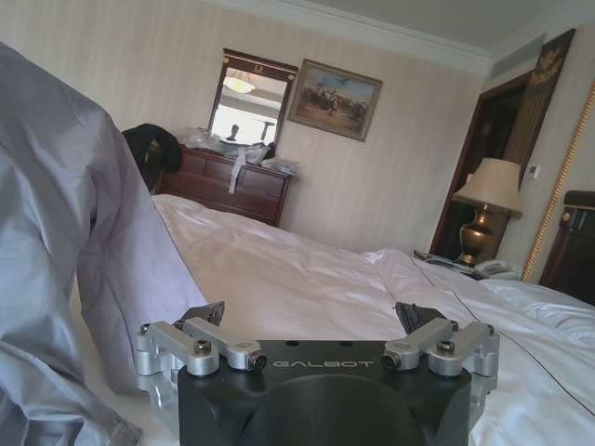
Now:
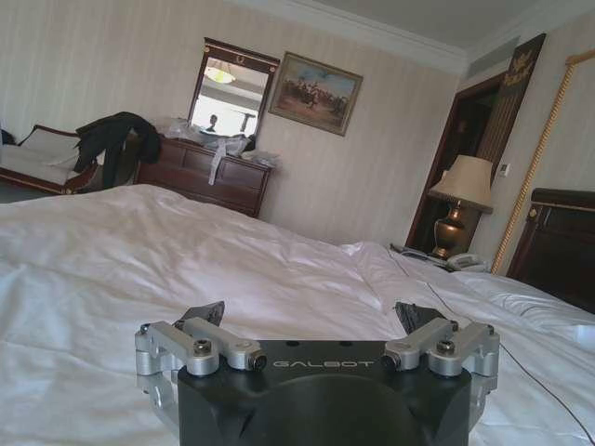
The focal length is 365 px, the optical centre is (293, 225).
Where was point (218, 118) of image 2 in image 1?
[239, 127]
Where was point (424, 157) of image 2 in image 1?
[447, 161]
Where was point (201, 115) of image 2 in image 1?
[220, 125]
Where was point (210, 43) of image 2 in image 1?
[229, 53]
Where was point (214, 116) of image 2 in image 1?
[235, 125]
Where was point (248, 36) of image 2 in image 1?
[266, 45]
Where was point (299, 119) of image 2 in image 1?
[319, 126]
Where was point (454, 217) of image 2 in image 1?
[480, 223]
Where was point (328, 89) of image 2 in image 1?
[347, 95]
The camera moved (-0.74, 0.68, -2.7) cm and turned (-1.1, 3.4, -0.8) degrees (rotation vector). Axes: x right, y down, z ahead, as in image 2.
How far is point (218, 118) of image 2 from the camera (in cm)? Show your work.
Same point in image 1: (239, 127)
Lens distortion: small
With the camera's turn undone = (239, 127) rotated by (1.1, -3.4, 0.8) degrees = (218, 117)
Disparity in y = 117 - 118 = -1 px, too small to triangulate
Estimated depth ~ 362.1 cm
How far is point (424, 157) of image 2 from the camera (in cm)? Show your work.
Same point in image 1: (447, 161)
Lens distortion: small
With the camera's turn undone = (447, 161) rotated by (1.1, -3.4, 0.8) degrees = (423, 157)
Disparity in x = 423 - 424 = -1 px, too small to triangulate
Estimated depth ~ 376.1 cm
